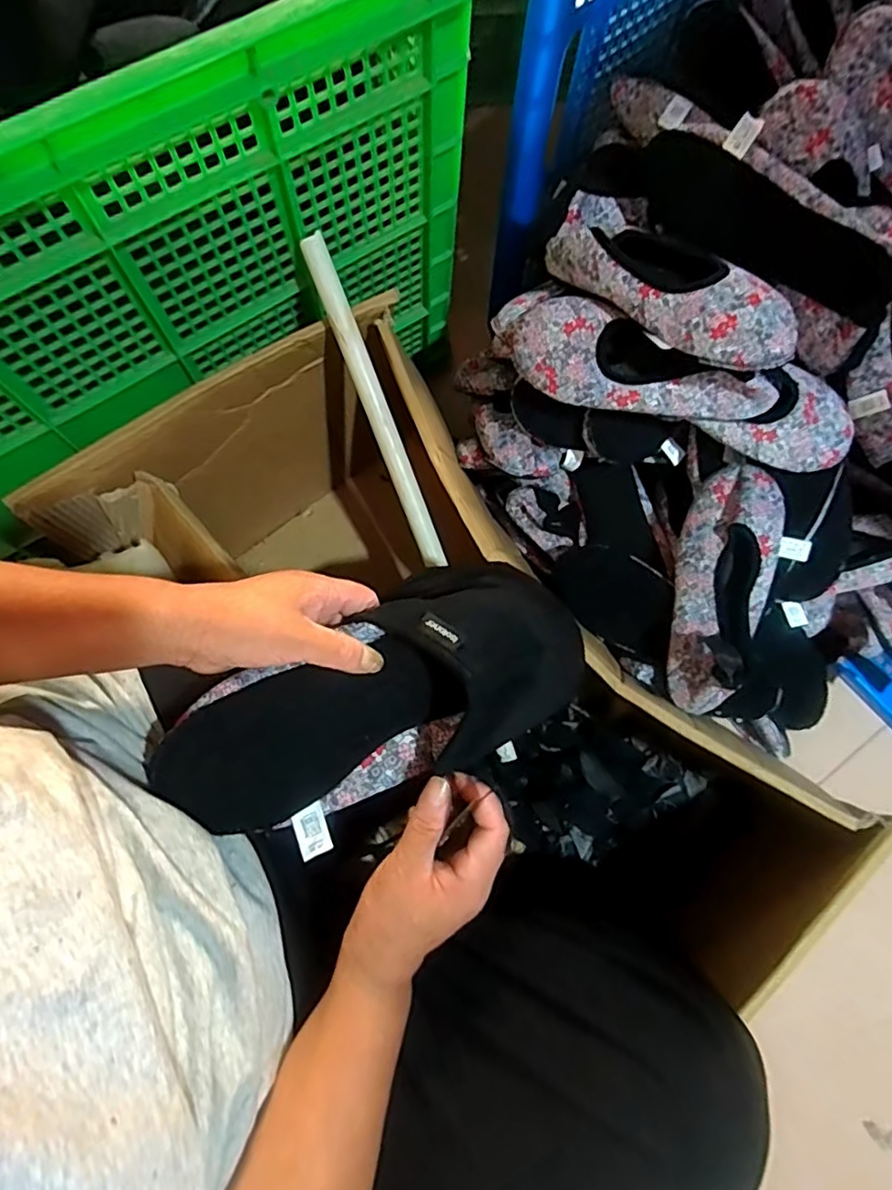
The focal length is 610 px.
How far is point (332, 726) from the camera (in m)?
0.361
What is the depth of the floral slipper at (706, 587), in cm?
61.2
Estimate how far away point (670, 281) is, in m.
0.536
